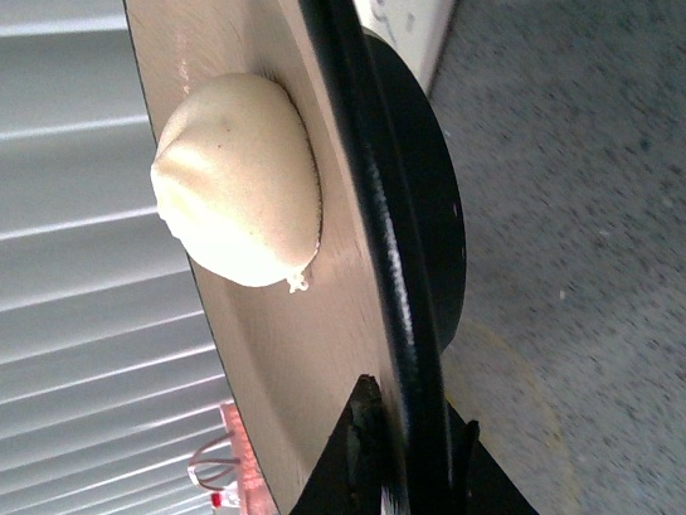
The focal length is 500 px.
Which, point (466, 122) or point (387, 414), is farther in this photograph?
point (466, 122)

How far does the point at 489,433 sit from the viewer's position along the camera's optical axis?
0.949ft

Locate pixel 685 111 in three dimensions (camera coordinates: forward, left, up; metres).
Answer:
(0.142, -0.096, 0.041)

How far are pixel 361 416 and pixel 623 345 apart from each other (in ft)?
0.45

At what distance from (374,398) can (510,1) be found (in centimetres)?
18.5

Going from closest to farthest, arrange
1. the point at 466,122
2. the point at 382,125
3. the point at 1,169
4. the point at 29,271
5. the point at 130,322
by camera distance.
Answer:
the point at 382,125, the point at 466,122, the point at 1,169, the point at 29,271, the point at 130,322

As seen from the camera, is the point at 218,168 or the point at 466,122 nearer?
the point at 218,168

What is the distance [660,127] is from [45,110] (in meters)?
0.60

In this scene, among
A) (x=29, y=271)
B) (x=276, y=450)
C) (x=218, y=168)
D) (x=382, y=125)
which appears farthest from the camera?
(x=29, y=271)

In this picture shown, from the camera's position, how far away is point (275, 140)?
13.3cm

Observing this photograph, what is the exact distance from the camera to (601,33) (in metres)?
0.17

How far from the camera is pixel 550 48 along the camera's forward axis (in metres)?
0.19

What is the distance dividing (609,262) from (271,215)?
0.403 ft

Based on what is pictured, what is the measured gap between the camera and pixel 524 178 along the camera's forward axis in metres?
0.22

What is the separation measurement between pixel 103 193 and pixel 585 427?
0.66 meters

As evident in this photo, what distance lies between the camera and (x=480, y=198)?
9.94 inches

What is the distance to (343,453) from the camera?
0.07 metres

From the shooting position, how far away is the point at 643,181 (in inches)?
6.26

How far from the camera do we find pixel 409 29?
0.912 ft

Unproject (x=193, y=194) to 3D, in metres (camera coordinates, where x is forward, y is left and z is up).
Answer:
(0.131, 0.039, 0.016)

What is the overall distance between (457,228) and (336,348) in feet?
0.21

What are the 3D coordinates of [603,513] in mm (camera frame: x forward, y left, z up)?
(204, -109, -107)

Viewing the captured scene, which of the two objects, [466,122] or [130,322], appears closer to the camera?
[466,122]
